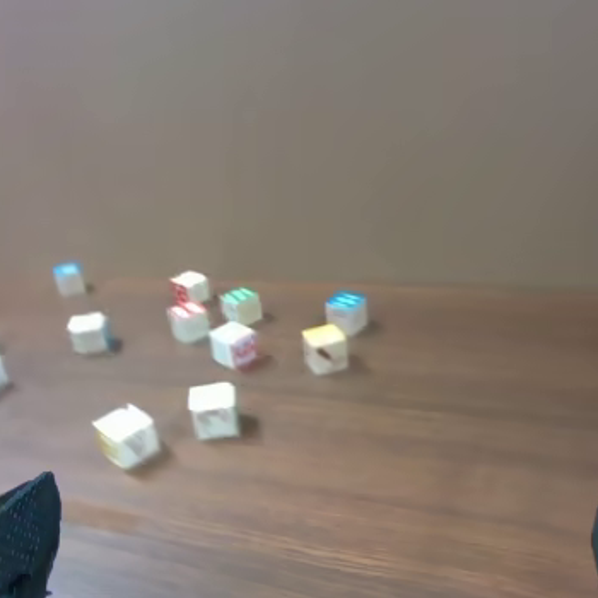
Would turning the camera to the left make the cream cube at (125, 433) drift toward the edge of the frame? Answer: No.
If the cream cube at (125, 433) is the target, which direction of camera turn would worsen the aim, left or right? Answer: Right.
